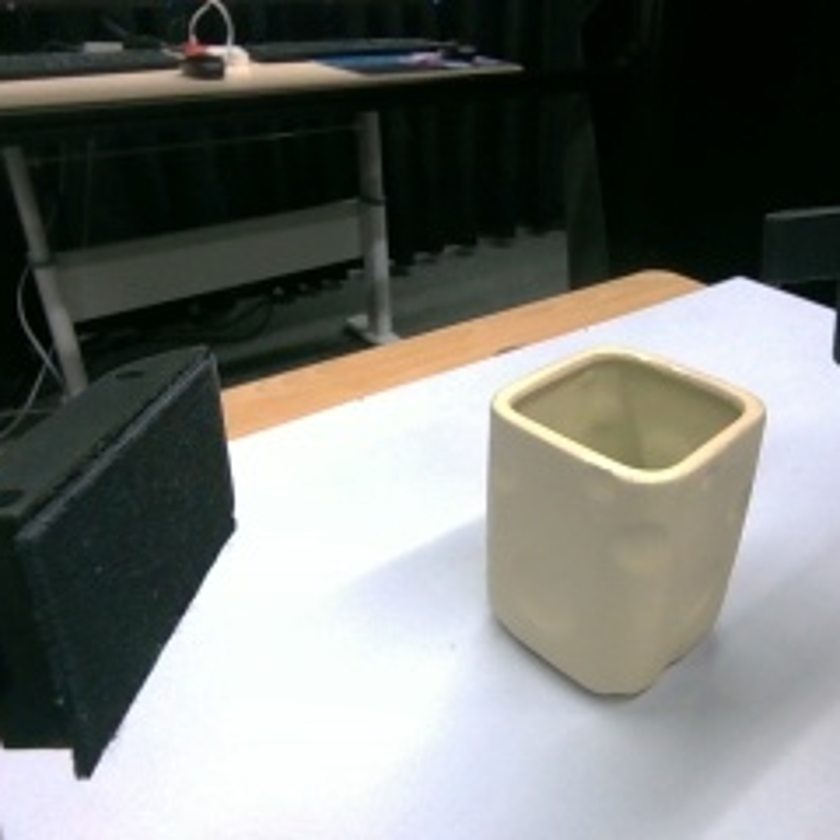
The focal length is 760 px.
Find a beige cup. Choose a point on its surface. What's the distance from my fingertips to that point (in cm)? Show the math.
Where the fingertips would meet: pixel (565, 434), depth ~ 11.2 cm
Beige cup: pixel (642, 523), depth ~ 24.4 cm
Ahead = object depth - fingertip depth = 24.4 - 11.2 = 13.2 cm
Right of the fingertips ~ 3.7 cm
Down from the fingertips ~ 3.1 cm
Total distance = sqrt(ahead**2 + right**2 + down**2) = sqrt(13.2**2 + 3.7**2 + 3.1**2) = 14.1 cm
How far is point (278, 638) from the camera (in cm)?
32.2
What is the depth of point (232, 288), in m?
2.257
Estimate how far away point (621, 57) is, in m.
1.445
